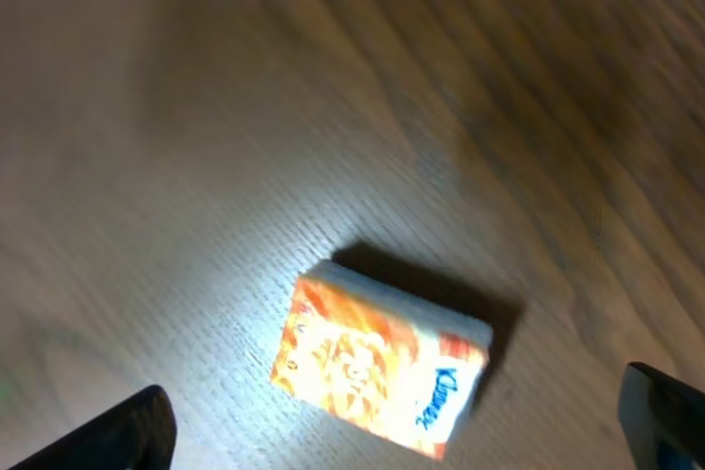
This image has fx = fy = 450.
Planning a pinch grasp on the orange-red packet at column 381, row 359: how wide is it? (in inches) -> I'd put it at 2.9 in.
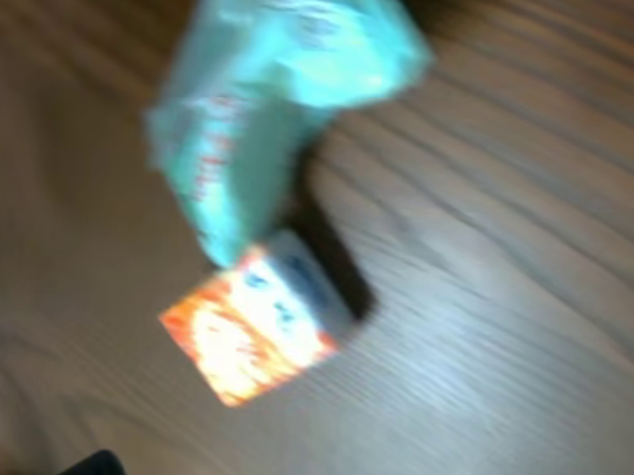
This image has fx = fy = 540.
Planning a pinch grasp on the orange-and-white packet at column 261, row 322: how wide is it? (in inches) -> I'd put it at 2.0 in.
